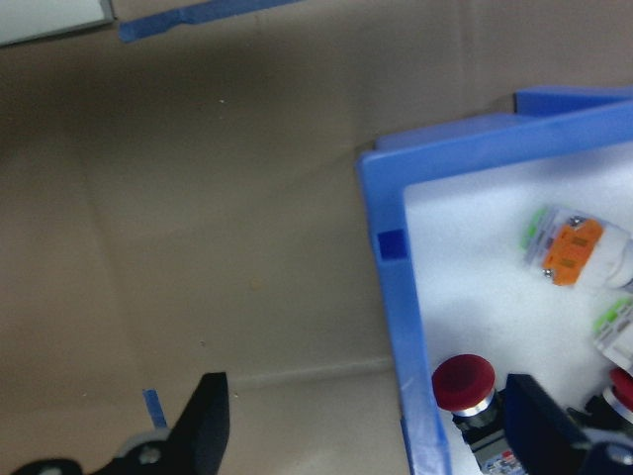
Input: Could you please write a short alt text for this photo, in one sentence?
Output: A robot gripper's view of a brown surface beside a blue-rimmed bin holding several small bottles.
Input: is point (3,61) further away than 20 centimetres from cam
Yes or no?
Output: Yes.
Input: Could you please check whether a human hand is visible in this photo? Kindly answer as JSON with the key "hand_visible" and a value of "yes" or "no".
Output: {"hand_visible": "no"}
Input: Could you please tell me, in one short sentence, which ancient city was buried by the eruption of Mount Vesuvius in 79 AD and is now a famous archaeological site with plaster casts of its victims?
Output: That city was Pompeii.
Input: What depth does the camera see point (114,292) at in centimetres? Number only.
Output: 30.5
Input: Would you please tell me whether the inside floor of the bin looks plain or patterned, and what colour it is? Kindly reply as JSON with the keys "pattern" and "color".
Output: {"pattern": "plain", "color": "white"}
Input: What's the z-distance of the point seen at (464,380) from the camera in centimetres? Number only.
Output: 27.4
